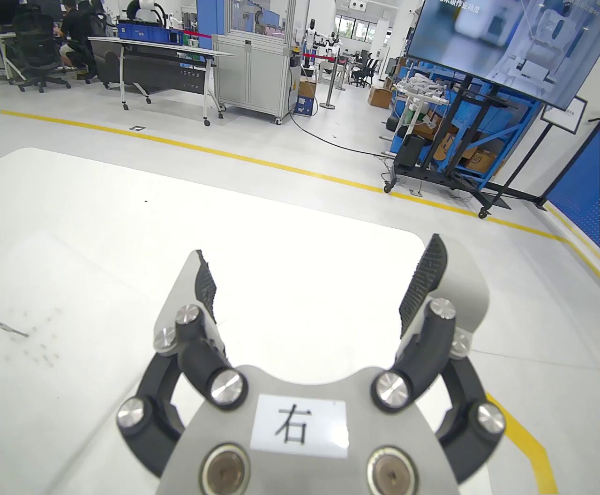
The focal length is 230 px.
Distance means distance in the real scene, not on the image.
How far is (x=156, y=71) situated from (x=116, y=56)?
2.536ft

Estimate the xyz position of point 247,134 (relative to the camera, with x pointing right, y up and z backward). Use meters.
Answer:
(-0.665, 1.200, -2.630)

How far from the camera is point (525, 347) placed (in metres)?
1.16

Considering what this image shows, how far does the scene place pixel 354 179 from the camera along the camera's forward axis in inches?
90.45

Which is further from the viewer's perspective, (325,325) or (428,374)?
(325,325)

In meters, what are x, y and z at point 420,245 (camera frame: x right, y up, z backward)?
(0.251, -0.020, -0.481)

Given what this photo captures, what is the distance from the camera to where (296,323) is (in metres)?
0.31

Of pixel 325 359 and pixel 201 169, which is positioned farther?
pixel 201 169

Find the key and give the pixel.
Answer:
[11, 329]

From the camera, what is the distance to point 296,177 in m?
2.11

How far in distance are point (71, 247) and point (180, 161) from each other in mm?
1902

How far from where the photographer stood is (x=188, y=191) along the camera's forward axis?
46.7cm

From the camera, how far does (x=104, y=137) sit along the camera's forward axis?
202.2 cm

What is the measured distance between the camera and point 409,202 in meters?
2.14

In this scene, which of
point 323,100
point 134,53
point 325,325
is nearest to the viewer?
point 325,325

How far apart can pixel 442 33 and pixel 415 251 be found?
1.78m

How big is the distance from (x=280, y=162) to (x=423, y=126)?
6.196ft

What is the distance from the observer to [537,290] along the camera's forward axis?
1509 millimetres
